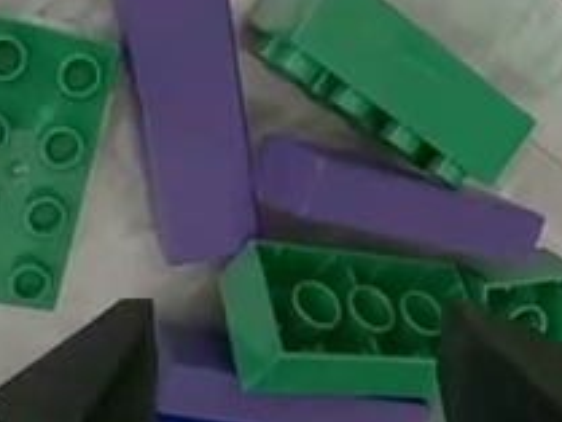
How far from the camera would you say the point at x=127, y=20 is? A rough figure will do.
19 centimetres.

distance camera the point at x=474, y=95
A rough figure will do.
20 centimetres.

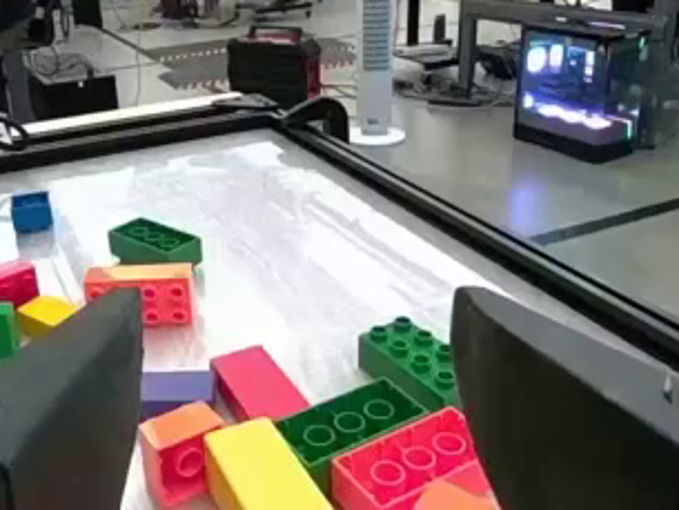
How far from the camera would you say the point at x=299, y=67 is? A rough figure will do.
318 centimetres.

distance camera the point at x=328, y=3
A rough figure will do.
485 centimetres.

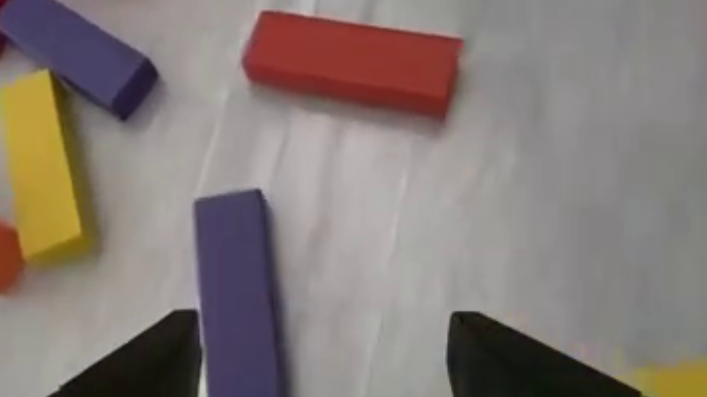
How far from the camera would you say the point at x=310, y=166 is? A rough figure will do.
24 centimetres.

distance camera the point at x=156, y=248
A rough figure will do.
23 centimetres.

